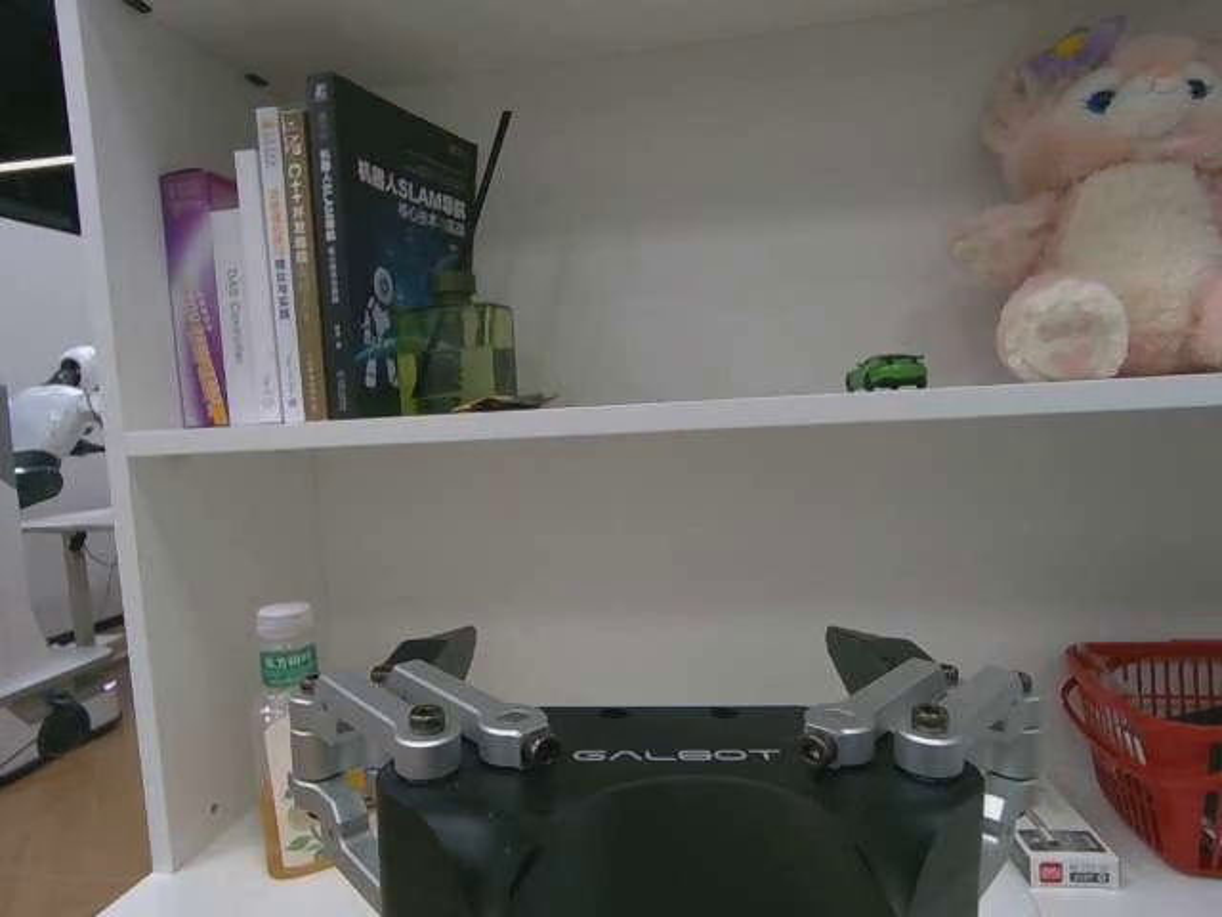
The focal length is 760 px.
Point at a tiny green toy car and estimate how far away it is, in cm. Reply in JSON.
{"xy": [888, 371], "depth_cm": 49.0}
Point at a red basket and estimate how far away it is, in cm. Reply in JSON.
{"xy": [1127, 715], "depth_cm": 52.4}
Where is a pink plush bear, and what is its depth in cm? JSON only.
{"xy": [1104, 125], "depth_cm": 53.1}
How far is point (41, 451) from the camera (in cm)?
262.0
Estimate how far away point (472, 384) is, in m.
0.62
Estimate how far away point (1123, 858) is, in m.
0.54
